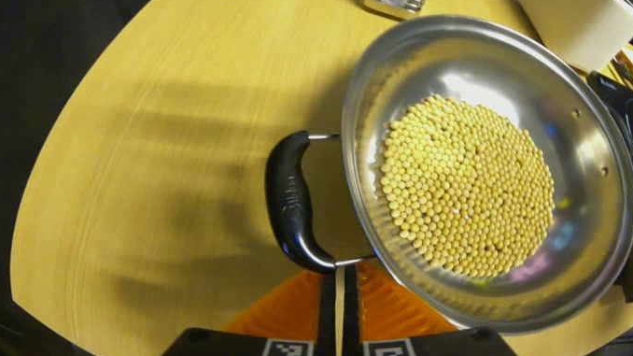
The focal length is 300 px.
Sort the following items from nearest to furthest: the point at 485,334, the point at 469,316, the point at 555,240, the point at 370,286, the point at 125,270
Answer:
1. the point at 485,334
2. the point at 370,286
3. the point at 469,316
4. the point at 125,270
5. the point at 555,240

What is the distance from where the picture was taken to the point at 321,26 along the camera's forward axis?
285mm

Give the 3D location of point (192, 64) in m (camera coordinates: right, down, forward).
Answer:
(-0.119, -0.114, 0.247)

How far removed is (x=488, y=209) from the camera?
0.213m

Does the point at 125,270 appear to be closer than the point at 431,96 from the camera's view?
Yes

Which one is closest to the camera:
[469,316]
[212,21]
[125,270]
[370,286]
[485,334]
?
[485,334]

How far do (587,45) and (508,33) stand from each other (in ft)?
0.714

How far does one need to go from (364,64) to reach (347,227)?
0.124m

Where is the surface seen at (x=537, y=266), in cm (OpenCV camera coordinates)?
(17.5, 9.4, 19.0)

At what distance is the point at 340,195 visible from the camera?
8.54 inches

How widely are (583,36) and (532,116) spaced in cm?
20.7

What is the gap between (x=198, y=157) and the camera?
0.215m

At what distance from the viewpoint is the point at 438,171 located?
22.1 cm

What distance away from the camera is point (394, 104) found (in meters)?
0.228

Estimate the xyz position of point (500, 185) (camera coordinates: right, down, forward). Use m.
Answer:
(0.154, 0.013, 0.222)

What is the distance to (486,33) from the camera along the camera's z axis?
8.16 inches

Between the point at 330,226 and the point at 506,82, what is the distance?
0.226m

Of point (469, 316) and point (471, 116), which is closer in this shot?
point (469, 316)

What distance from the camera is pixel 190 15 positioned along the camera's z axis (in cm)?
27.1

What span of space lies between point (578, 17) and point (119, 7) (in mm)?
932

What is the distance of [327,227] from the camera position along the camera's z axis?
0.207m

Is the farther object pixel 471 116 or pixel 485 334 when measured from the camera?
pixel 471 116

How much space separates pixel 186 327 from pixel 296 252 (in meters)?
0.123
